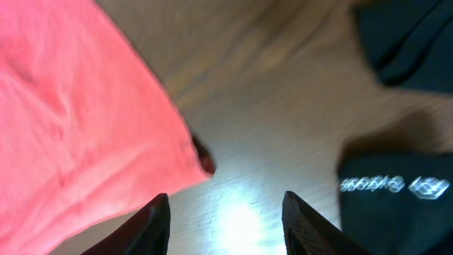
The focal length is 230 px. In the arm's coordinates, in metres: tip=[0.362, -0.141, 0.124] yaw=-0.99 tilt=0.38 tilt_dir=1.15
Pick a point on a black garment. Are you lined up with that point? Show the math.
Black garment: pixel (405, 27)
Going straight down, the gripper lands at: (254, 147)
Error right in the picture ≈ 0.116 m
Error up in the picture ≈ 0.104 m
Picture right, in the arm's axes = (cos(yaw), sin(yaw)) = (cos(-0.99), sin(-0.99)) = (0.549, -0.836)
Picture up, in the arm's axes = (-sin(yaw), cos(yaw)) = (0.836, 0.549)
Move = error right * picture right + error up * picture up = 0.116 * (0.549, -0.836) + 0.104 * (0.836, 0.549) = (0.151, -0.040) m
Goal = tip + move = (0.362, -0.141) + (0.151, -0.040) = (0.513, -0.181) m
Length of the move = sqrt(0.151^2 + (-0.040)^2) = 0.156 m
Lined up (within 0.02 m)? 0.156 >= 0.02, so no
